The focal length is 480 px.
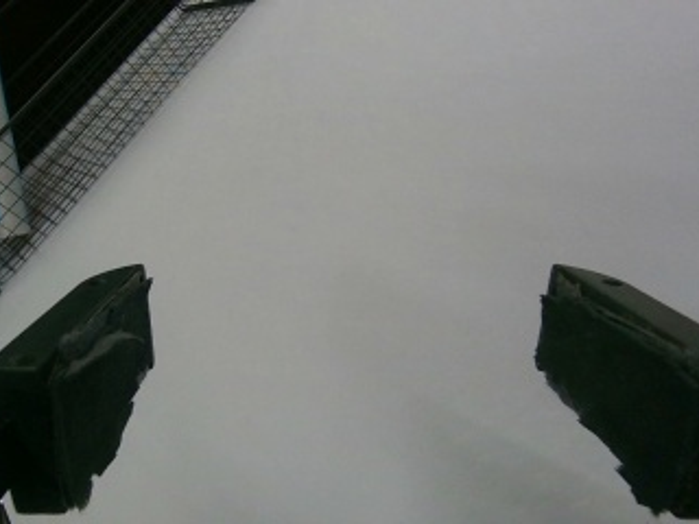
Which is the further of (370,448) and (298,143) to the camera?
(298,143)

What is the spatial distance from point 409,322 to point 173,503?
12.7 centimetres

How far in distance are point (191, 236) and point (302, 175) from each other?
0.081m

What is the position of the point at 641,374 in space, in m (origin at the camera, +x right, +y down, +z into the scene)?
(0.043, 0.017, 0.075)

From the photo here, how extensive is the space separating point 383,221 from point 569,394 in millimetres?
152

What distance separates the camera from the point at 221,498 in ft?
0.621

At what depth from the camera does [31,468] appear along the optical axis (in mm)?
60

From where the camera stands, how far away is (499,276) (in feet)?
0.646

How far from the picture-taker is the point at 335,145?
28.3cm

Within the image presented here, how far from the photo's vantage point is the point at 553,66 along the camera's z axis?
24.9 centimetres

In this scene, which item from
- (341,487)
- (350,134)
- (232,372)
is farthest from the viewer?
(350,134)

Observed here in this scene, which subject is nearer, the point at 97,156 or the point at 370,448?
the point at 370,448

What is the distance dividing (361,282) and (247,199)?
0.107 m

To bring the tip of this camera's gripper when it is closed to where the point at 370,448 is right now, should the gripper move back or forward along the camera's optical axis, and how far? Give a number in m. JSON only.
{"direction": "forward", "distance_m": 0.066}

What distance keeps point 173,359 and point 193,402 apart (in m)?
0.032

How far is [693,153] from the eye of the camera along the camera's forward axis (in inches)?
7.62

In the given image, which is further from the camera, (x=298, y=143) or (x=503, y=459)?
(x=298, y=143)

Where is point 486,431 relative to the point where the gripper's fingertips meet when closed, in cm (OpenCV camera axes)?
(4.9, 5.1, 5.5)

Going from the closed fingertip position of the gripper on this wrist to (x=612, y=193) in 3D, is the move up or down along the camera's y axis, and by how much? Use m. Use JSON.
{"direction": "up", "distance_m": 0.034}

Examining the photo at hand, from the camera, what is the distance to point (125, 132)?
16.16 inches

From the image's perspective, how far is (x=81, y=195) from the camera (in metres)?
0.380

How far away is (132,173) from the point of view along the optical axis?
0.367 metres

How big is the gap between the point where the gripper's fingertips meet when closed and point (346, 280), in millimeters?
112

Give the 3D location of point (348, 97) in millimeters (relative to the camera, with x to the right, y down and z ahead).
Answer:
(-1, -106, 305)

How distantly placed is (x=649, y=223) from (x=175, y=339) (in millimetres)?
220

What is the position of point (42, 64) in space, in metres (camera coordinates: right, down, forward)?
(-0.323, -0.209, 0.467)

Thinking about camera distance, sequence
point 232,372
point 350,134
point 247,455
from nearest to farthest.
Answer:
point 247,455
point 232,372
point 350,134
